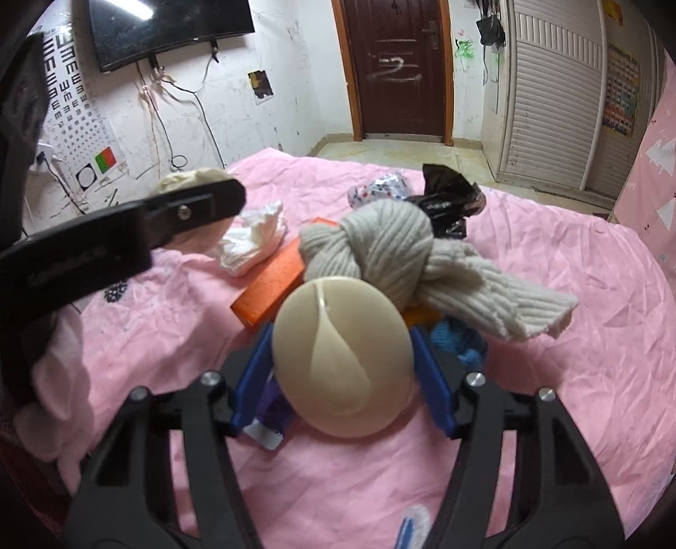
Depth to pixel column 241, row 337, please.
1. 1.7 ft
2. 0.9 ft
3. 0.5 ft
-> 3. 0.5 ft
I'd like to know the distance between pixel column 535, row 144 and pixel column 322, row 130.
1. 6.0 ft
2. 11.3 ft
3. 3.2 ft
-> 1. 6.0 ft
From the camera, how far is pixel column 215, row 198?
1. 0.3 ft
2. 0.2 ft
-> 1. 0.3 ft
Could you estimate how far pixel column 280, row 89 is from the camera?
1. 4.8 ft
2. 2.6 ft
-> 1. 4.8 ft
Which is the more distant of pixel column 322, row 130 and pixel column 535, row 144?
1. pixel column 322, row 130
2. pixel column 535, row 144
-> 1. pixel column 322, row 130
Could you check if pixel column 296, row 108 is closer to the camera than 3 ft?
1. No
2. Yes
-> 1. No
